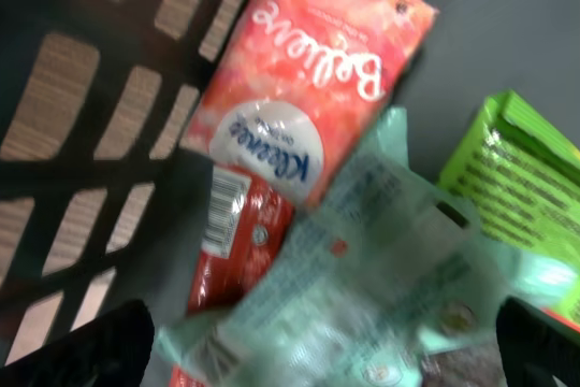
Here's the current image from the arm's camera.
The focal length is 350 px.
After flipping this image so top swaps with bottom, is the green packet seen at (553, 209) on the right or left? right
To get the green packet seen at (553, 209) sliding away from the barcode seen at (231, 183), which side of it do I hit, left or right, camera view? left
